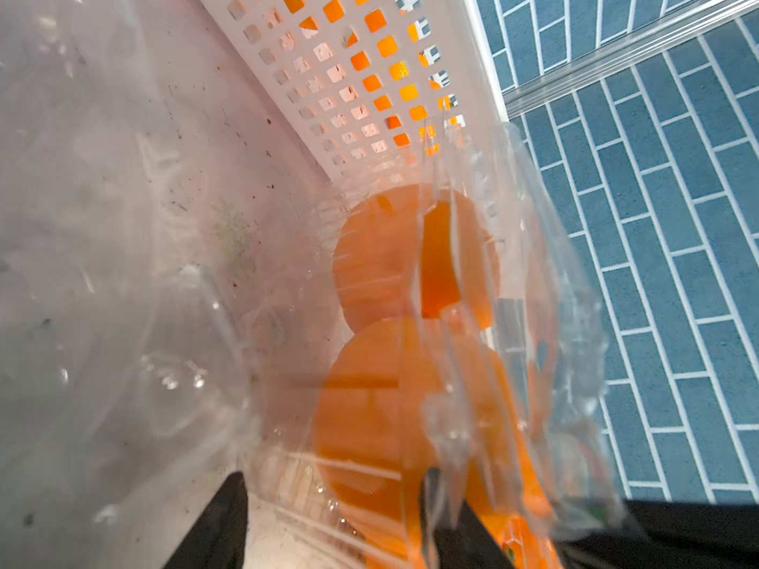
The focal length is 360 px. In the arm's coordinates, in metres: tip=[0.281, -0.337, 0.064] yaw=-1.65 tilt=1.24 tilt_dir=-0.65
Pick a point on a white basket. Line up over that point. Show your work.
White basket: at (348, 78)
Where the gripper would land: (335, 473)
Offset right in the image ≈ 0.019 m
Offset up in the image ≈ 0.166 m
Image right, in the arm's axes = (cos(yaw), sin(yaw)) = (cos(-1.65), sin(-1.65)) = (-0.079, -0.997)
Image up, in the arm's axes = (-sin(yaw), cos(yaw)) = (0.997, -0.079)
Move = offset right × image right + offset up × image up = 0.019 × (-0.079, -0.997) + 0.166 × (0.997, -0.079) = (0.164, -0.032) m
Target = tip + move = (0.281, -0.337) + (0.164, -0.032) = (0.445, -0.369) m
Distance to move = √(0.164² + (-0.032)²) = 0.167 m
Lined up to begin with (within 0.02 m)? 0.167 ≥ 0.02, so no
